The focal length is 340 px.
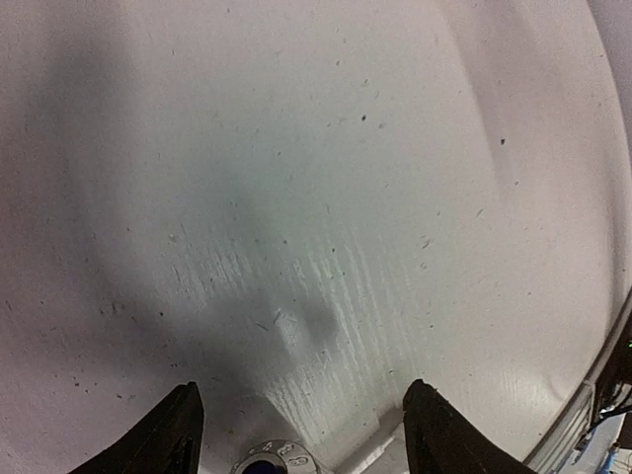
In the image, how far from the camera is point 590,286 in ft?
0.808

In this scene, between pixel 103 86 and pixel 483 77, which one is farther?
pixel 483 77

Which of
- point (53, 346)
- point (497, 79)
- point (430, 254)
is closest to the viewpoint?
point (53, 346)

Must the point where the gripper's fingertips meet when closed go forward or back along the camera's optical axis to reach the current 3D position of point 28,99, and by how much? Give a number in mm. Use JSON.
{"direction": "back", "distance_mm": 17}

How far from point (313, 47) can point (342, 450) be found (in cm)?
17.0

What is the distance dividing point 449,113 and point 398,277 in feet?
0.275

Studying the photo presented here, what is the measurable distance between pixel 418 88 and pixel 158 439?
0.161 meters

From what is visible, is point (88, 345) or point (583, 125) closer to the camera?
point (88, 345)

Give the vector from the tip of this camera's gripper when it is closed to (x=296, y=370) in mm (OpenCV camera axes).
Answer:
(-4, 0, 24)

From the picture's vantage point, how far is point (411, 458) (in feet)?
0.278

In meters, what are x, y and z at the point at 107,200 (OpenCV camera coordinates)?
(-0.061, -0.009, 0.090)

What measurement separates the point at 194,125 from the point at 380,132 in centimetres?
7.2

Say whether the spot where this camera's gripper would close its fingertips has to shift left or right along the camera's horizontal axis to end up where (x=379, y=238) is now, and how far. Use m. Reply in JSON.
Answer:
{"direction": "right", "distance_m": 0.028}

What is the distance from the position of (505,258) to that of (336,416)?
126 millimetres

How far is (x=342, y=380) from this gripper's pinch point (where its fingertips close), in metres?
0.037

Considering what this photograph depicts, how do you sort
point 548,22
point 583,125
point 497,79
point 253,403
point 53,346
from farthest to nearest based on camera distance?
1. point 583,125
2. point 548,22
3. point 497,79
4. point 253,403
5. point 53,346

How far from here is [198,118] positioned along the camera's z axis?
10.1 cm

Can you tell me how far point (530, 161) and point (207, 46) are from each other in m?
0.196

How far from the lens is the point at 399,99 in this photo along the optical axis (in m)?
0.134

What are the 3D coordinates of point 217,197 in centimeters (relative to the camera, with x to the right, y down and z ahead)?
(-2.9, -1.1, 10.5)

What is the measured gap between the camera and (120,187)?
0.092 meters

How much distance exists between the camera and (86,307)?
0.288 ft

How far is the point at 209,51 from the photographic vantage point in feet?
0.331

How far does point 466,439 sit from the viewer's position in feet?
0.194

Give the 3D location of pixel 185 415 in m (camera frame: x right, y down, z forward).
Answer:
(-0.034, 0.051, 0.080)

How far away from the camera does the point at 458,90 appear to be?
150 mm

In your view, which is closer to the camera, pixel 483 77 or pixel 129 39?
pixel 129 39
